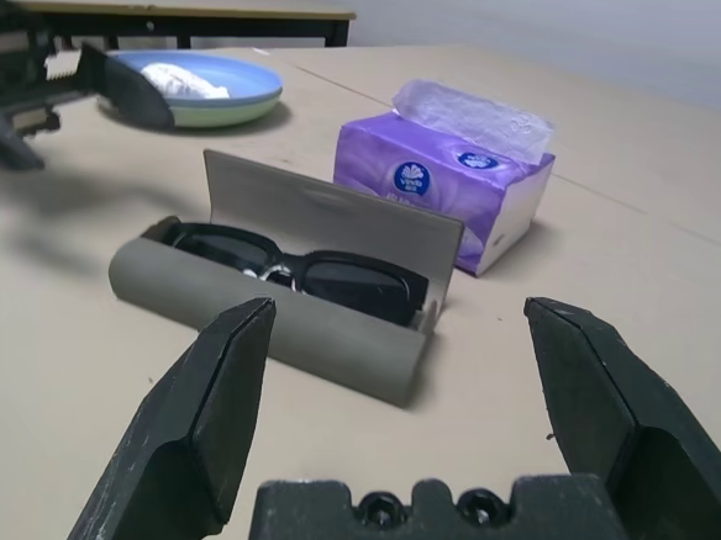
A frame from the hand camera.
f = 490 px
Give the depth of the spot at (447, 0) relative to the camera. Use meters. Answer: Estimated at 1.353 m.
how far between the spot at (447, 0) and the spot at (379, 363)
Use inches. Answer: ~55.7 in
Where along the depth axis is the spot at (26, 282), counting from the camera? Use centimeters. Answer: 23.6 cm, roughly.
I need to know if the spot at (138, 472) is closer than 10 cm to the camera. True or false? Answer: true
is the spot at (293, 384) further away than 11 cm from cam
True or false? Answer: true
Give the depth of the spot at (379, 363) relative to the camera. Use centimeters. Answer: Close to 20.1 cm.
